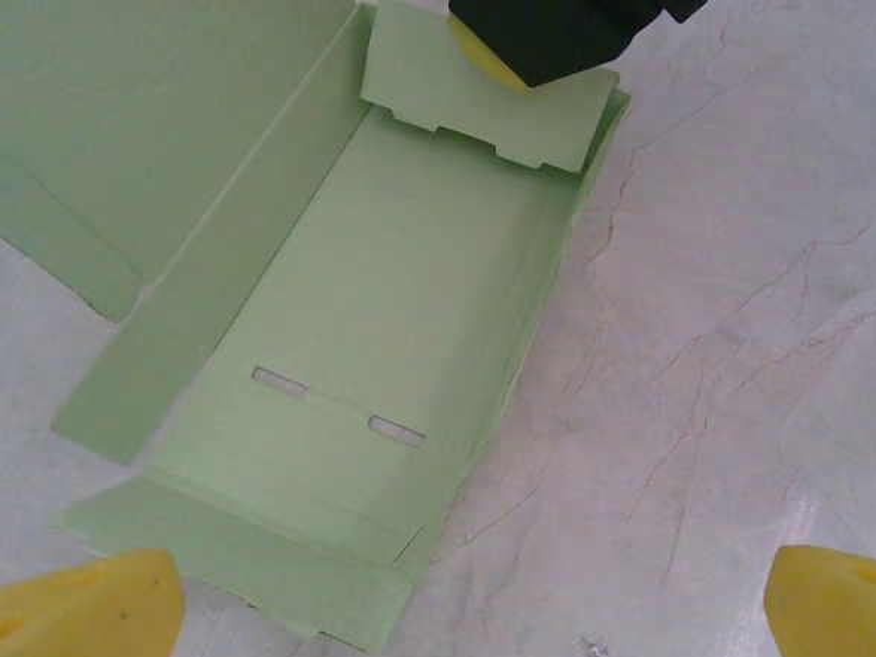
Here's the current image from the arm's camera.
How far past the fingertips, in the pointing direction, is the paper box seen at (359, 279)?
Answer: 148 mm.
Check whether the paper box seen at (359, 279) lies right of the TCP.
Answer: No.
